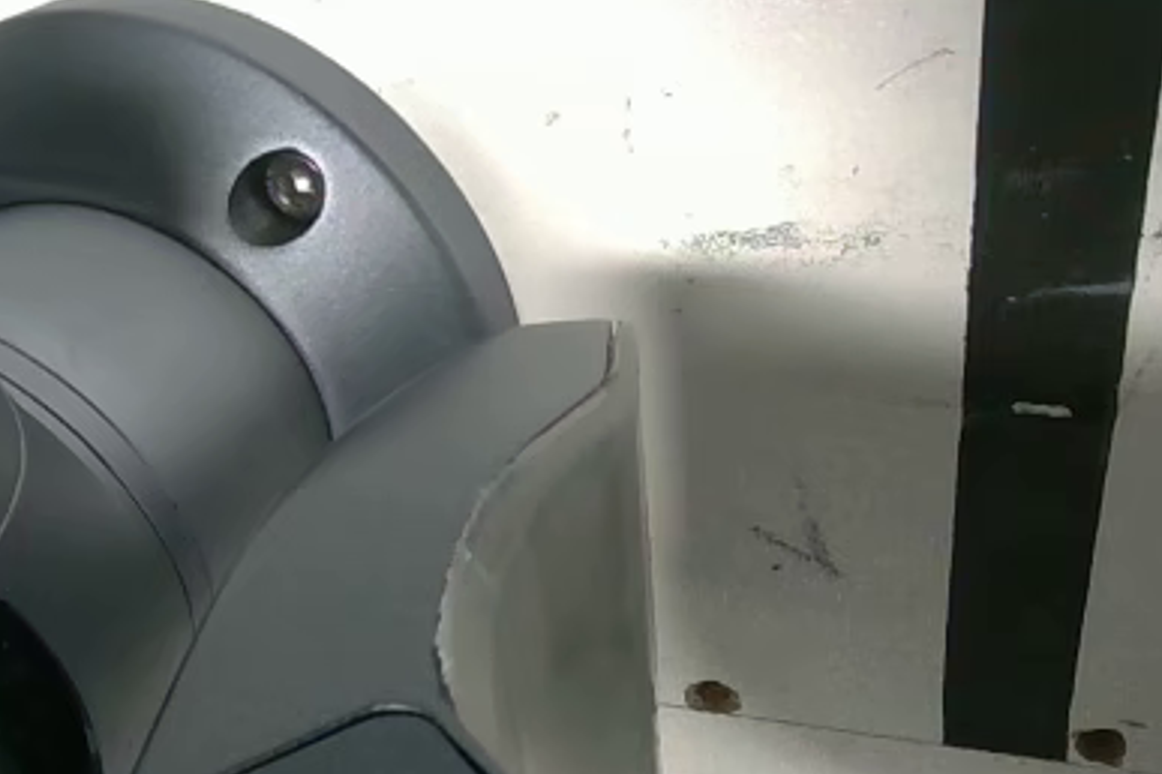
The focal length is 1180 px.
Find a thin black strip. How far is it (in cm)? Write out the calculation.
Location: (1055, 235)
Opposite edges: (972, 219), (1139, 242)
Size in the image = sqrt((1139 - 972)**2 + (242 - 219)**2) = 169 px
Physical size ~ 2.0 cm
Distance = focal length * physical size / size in the image = 1180 * 2.0 / 169 = 14.0 cm
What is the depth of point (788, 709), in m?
0.20
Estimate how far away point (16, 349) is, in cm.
13.1
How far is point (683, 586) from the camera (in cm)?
19.6
